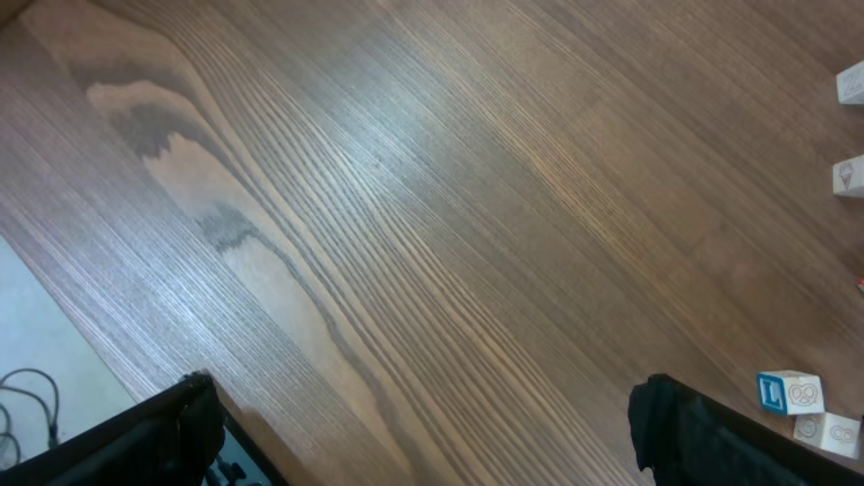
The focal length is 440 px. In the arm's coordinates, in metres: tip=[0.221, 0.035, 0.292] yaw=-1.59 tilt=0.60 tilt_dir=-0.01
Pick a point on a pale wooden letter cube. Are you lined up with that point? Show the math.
Pale wooden letter cube: pixel (826, 431)
Spot straight below the gripper: (433, 329)
Offset right in the picture ≈ 0.324 m
Offset up in the picture ≈ -0.079 m
Picture right, in the arm's axes = (cos(yaw), sin(yaw)) = (cos(-1.59), sin(-1.59)) = (-0.019, -1.000)
Picture up, in the arm's axes = (-sin(yaw), cos(yaw)) = (1.000, -0.019)
Move = offset right × picture right + offset up × picture up = 0.324 × (-0.019, -1.000) + (-0.079) × (1.000, -0.019) = (-0.085, -0.322) m
Target = tip + move = (0.221, 0.035) + (-0.085, -0.322) = (0.136, -0.287) m
Distance to move = √((-0.085)² + (-0.322)²) = 0.333 m
Lined up (within 0.02 m)? 0.333 ≥ 0.02, so no
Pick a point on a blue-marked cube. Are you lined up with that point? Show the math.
Blue-marked cube: pixel (790, 389)
Spot straight below the gripper: (433, 329)
Offset right in the picture ≈ 0.297 m
Offset up in the picture ≈ -0.045 m
Picture right, in the arm's axes = (cos(yaw), sin(yaw)) = (cos(-1.59), sin(-1.59)) = (-0.019, -1.000)
Picture up, in the arm's axes = (-sin(yaw), cos(yaw)) = (1.000, -0.019)
Move = offset right × picture right + offset up × picture up = 0.297 × (-0.019, -1.000) + (-0.045) × (1.000, -0.019) = (-0.051, -0.296) m
Target = tip + move = (0.221, 0.035) + (-0.051, -0.296) = (0.170, -0.261) m
Distance to move = √((-0.051)² + (-0.296)²) = 0.300 m
Lined up (within 0.02 m)? 0.300 ≥ 0.02, so no
